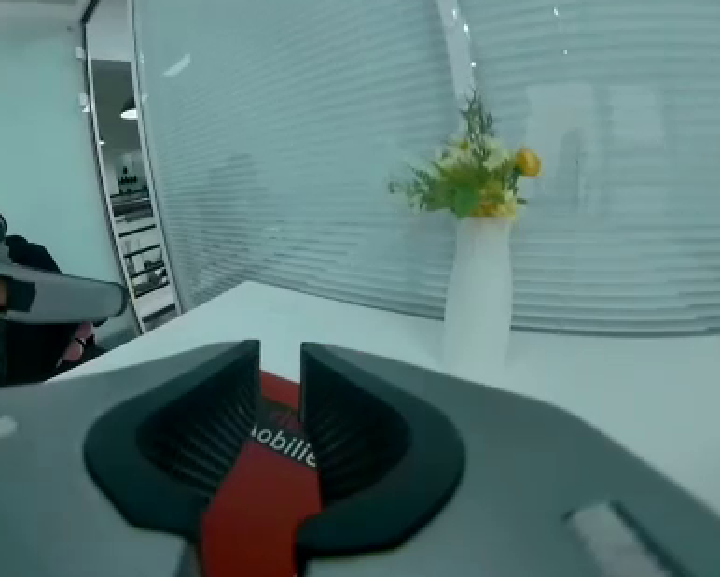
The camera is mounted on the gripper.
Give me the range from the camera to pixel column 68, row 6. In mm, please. 537 millimetres
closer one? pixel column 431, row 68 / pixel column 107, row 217 pixel column 431, row 68
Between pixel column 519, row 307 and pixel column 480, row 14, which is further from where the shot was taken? pixel column 519, row 307
